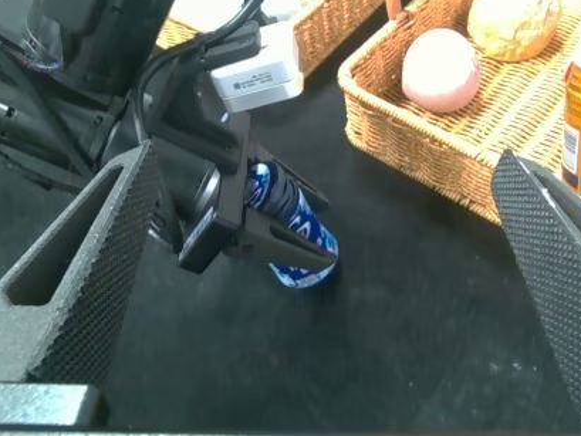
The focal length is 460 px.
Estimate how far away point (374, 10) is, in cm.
50.9
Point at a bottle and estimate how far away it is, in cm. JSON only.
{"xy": [276, 199], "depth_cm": 28.5}
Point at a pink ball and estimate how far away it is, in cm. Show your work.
Location: (441, 68)
Endpoints: (441, 29), (441, 111)
Apparent span = 111 - 29 = 82 px
Real span ~ 6.8 cm
Distance from the camera = focal length * real span / apparent span = 460 * 6.8 / 82 = 38.1 cm
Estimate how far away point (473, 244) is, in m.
0.335
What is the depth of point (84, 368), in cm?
8.3
